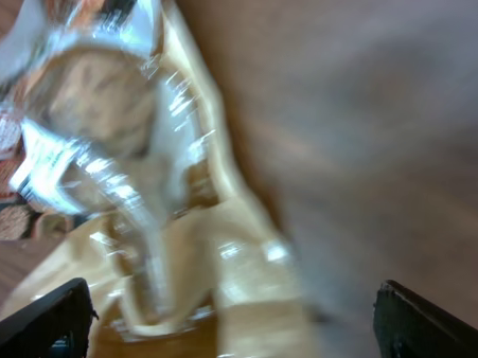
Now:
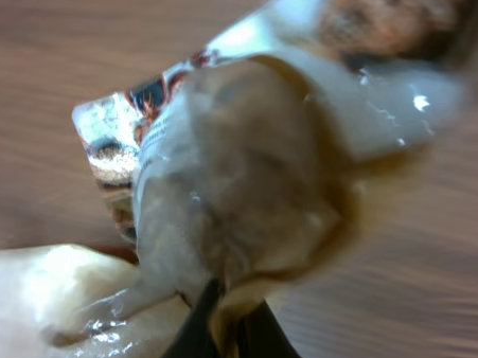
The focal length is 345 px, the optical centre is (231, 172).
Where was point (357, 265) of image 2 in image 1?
[315, 298]
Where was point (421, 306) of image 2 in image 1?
[355, 345]
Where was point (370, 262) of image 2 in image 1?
[326, 299]
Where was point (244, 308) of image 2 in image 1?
on the gripper
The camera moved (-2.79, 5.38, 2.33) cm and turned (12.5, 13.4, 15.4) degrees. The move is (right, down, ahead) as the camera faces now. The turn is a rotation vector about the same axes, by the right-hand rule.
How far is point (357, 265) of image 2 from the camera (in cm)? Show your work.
Same point in image 1: (315, 298)
Lens distortion: small
Without the rotation = (315, 298) rotated by (-12.5, -13.4, -15.4) degrees = (280, 365)
Disparity in y = 365 - 265 = 100 px
Pixels from centre = 365 - 172 = 193 px
Depth = (focal length * move down - pixels from centre * move ahead) / disparity = (345 * 5.38 - 193 * 2.33) / 100 = (1856.1 - 449.69) / 100 = 1406.41 / 100 = 14.1 cm
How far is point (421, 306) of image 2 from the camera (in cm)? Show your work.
Same point in image 1: (355, 345)
Lens distortion: small
Without the rotation = (355, 345) rotated by (-12.5, -13.4, -15.4) degrees = (333, 401)
Disparity in y = 401 - 306 = 95 px
Pixels from centre = 401 - 172 = 229 px
Depth = (focal length * move down - pixels from centre * move ahead) / disparity = (345 * 5.38 - 229 * 2.33) / 95 = (1856.1 - 533.57) / 95 = 1322.53 / 95 = 13.9 cm
